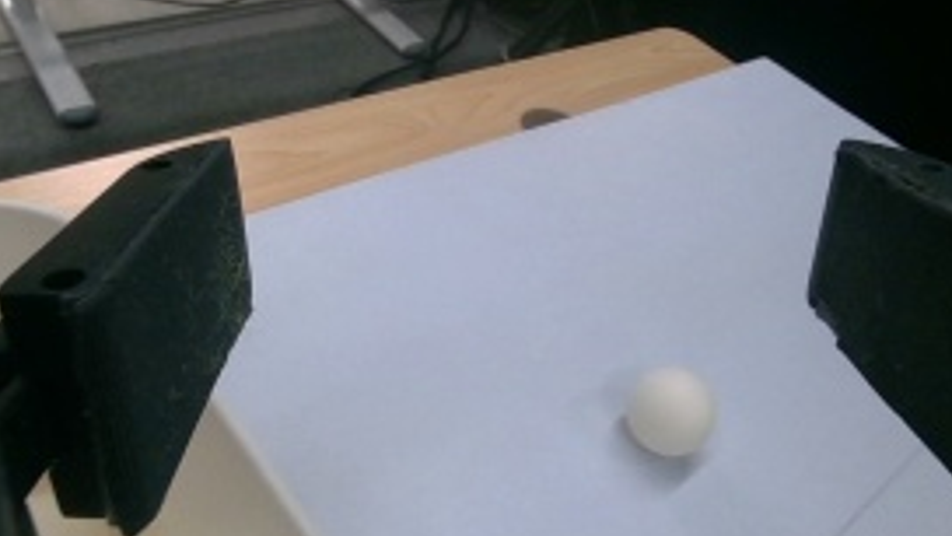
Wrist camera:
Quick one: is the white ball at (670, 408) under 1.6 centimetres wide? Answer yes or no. No
